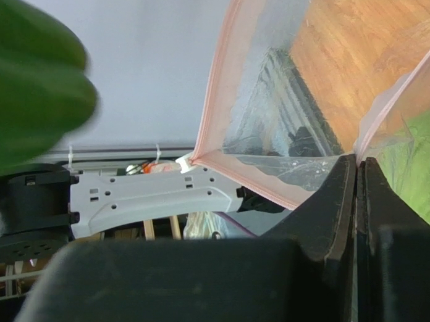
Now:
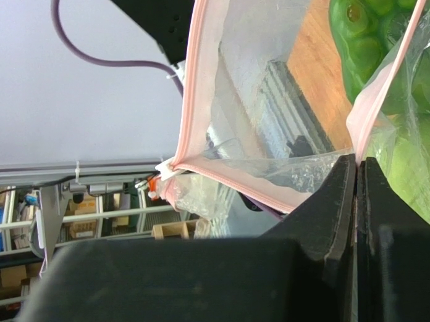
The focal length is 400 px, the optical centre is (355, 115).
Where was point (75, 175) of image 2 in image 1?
[68, 160]
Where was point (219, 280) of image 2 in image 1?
on the gripper
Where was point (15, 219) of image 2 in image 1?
hidden
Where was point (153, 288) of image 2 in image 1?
on the gripper
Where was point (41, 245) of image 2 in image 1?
hidden
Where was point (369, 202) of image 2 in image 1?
on the gripper
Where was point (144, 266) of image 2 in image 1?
on the gripper
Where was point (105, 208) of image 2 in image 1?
hidden
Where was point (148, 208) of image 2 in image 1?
hidden
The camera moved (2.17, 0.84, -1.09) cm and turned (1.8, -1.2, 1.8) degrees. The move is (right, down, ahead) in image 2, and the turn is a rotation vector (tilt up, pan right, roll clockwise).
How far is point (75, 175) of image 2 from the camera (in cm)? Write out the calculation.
In image 1: (68, 160)
Lens distortion: small
Corrected for the turn = (68, 160) rotated by (-1.8, 1.2, -1.8) degrees = (81, 181)
Shift in x = 81 - 75 = 6 px, too small to triangulate
Estimated depth ≈ 78.9 cm
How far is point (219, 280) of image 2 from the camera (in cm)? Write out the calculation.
In image 1: it moves with the camera, so can't triangulate
Estimated depth ≈ 3.2 cm
